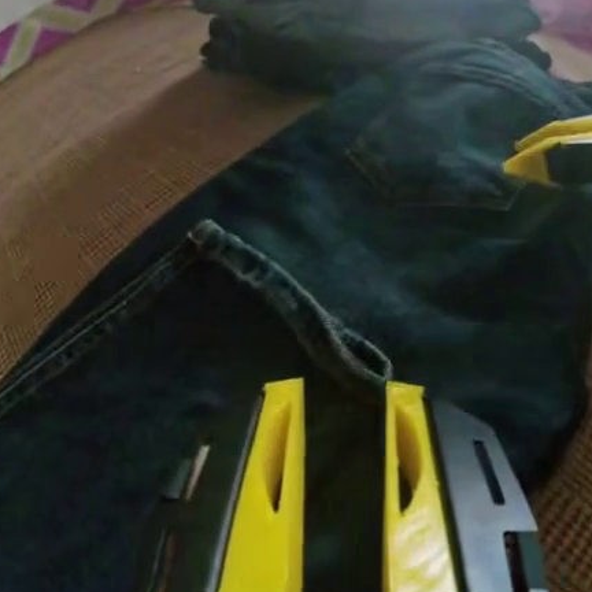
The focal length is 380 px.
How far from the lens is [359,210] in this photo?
26.4 cm

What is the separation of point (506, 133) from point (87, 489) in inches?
14.05

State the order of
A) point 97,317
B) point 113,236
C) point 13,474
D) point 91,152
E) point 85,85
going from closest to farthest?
point 13,474, point 97,317, point 113,236, point 91,152, point 85,85

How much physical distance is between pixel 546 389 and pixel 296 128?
0.288 meters

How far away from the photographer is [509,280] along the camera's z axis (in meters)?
0.207

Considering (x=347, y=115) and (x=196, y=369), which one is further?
(x=347, y=115)

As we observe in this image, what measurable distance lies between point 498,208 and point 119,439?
26.2cm

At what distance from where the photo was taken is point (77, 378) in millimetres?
224

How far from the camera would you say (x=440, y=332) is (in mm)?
197

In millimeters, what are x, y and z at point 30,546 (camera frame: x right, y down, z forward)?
(-155, 126, 159)

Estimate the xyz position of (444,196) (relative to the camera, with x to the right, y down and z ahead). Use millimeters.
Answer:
(95, -69, 243)

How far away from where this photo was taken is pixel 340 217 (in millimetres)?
263

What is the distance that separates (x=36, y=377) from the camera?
0.755ft

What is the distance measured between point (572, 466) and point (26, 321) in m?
0.397

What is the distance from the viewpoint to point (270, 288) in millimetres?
219

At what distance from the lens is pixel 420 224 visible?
24.4 centimetres

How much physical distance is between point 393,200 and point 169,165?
0.235 m

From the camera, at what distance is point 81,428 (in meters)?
0.201

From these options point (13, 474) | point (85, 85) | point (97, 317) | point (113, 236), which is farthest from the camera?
point (85, 85)

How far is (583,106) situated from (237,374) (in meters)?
0.362

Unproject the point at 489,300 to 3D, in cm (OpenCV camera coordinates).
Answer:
(10.9, -0.1, 20.3)

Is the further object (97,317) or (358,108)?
(358,108)

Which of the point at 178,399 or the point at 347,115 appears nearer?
the point at 178,399
